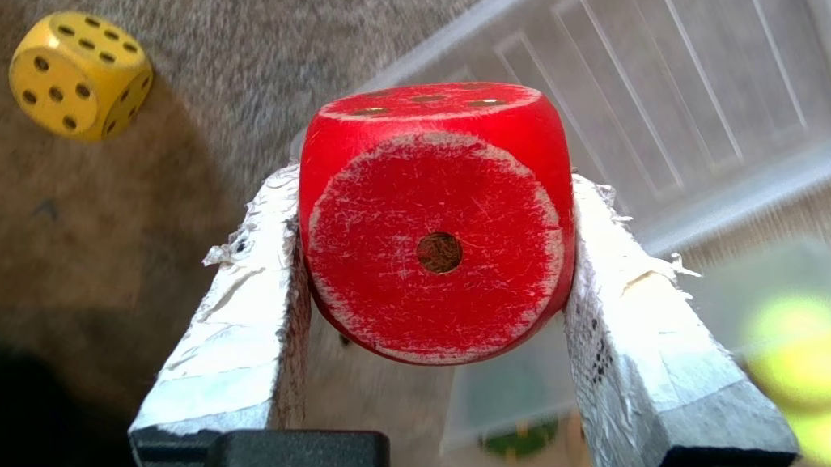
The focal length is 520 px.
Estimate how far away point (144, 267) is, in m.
0.375
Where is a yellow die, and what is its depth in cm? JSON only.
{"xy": [81, 76], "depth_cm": 25.5}
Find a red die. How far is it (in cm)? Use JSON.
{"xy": [435, 228], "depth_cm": 9.4}
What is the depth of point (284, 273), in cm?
9.6
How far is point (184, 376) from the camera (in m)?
0.079
